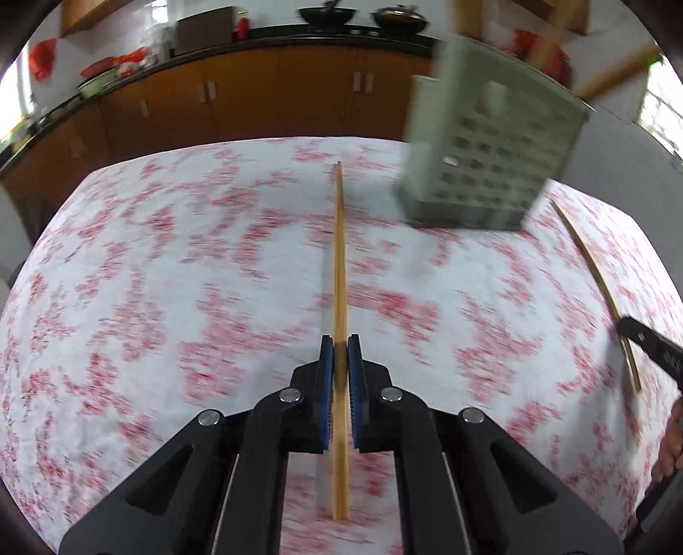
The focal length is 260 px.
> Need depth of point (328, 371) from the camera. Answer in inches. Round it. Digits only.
3
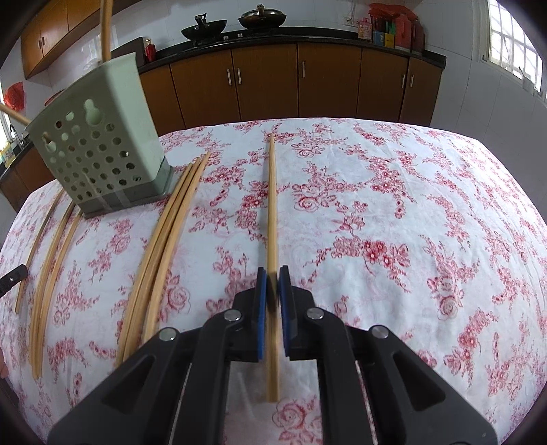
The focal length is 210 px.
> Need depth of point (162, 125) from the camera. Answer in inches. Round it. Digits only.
45
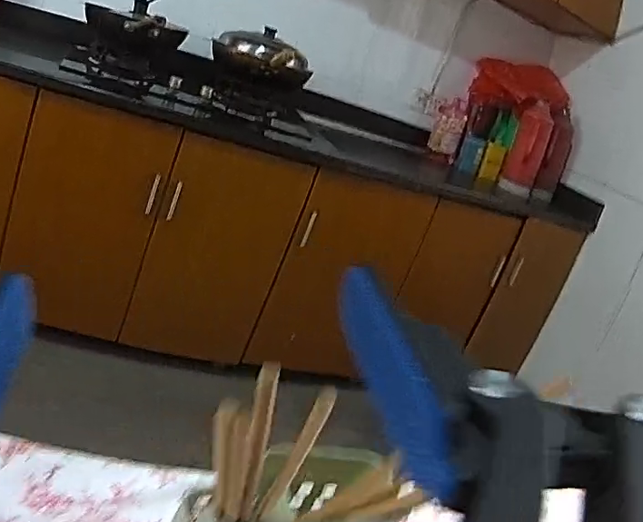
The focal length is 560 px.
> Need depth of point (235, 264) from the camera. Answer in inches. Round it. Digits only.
60
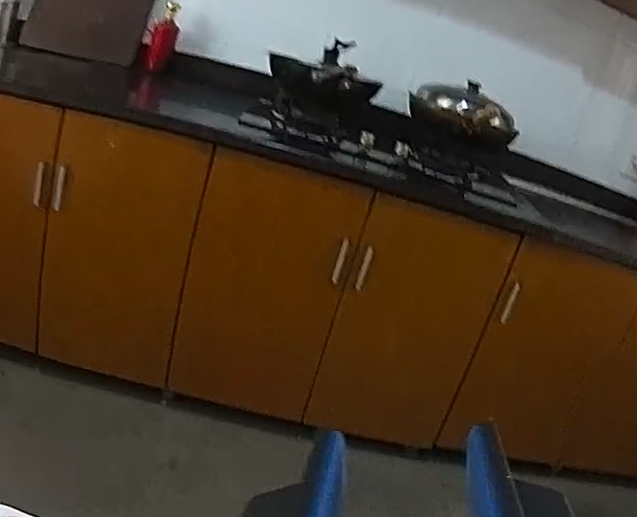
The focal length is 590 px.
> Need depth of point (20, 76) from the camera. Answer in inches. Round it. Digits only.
51
